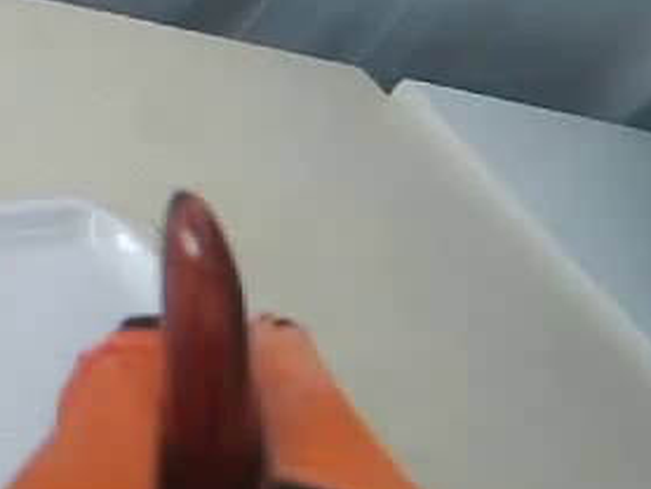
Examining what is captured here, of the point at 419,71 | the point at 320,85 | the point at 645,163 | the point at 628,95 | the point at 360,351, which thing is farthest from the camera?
the point at 628,95

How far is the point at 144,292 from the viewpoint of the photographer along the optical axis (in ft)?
1.527

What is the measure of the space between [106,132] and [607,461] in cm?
33.1

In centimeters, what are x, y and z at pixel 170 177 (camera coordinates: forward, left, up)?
(57.2, 7.7, 3.3)

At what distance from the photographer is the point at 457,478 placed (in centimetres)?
53.8

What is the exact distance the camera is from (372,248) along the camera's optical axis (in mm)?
684

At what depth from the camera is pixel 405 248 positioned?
2.361ft

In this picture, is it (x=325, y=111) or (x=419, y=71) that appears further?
(x=419, y=71)

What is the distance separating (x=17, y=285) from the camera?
16.46 inches

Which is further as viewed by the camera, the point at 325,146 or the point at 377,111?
the point at 377,111

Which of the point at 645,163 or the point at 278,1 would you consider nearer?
the point at 278,1

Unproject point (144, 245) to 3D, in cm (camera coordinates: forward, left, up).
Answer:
(48.1, 7.5, -0.1)

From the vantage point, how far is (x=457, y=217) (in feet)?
2.731

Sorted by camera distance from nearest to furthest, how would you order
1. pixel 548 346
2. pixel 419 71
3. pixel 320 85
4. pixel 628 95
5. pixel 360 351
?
pixel 360 351 < pixel 548 346 < pixel 320 85 < pixel 419 71 < pixel 628 95

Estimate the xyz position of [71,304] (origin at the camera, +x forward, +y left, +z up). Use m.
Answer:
(0.432, 0.095, -0.023)

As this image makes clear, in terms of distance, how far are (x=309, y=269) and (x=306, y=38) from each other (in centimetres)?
47.6

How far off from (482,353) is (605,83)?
0.877 metres

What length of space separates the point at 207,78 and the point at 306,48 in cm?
34.4

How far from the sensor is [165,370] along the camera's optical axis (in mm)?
101

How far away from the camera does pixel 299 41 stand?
1032mm

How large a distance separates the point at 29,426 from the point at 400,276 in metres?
0.338

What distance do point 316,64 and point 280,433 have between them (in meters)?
0.817

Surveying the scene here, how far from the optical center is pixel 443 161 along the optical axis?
0.919 metres
